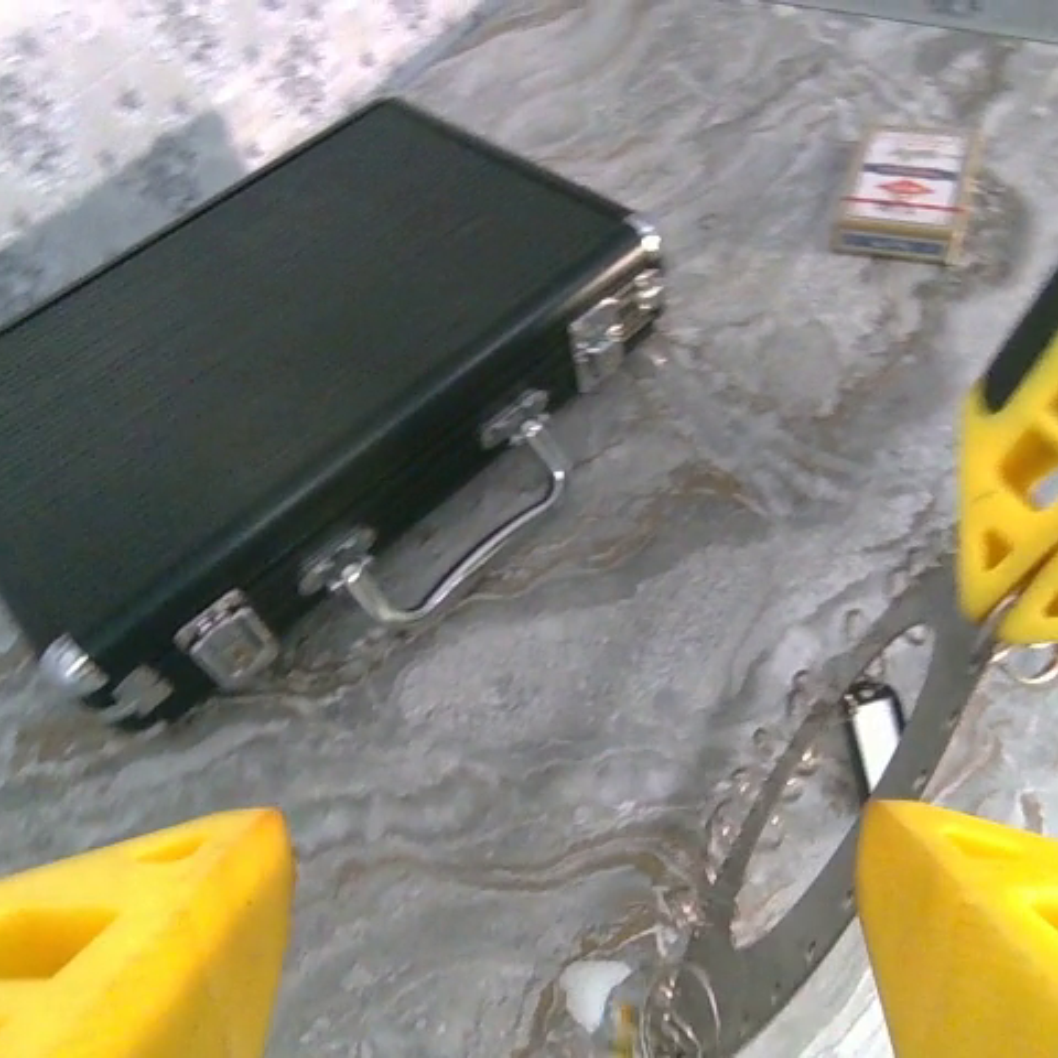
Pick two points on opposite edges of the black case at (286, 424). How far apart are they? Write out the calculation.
True span ≈ 28.8 cm
Edge pixels: (2, 596), (633, 216)
Apparent span = √((633 − 2)² + (596 − 216)²) = 737 px
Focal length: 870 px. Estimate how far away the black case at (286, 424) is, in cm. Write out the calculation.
Distance = focal length × true span / apparent span = 870 × 28.8 / 737 = 34.0 cm
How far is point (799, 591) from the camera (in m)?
0.33
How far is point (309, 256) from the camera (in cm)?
39.1
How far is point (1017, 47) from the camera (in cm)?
52.0
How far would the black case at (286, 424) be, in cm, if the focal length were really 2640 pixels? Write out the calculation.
Distance = focal length × true span / apparent span = 2640 × 28.8 / 737 = 103.2 cm
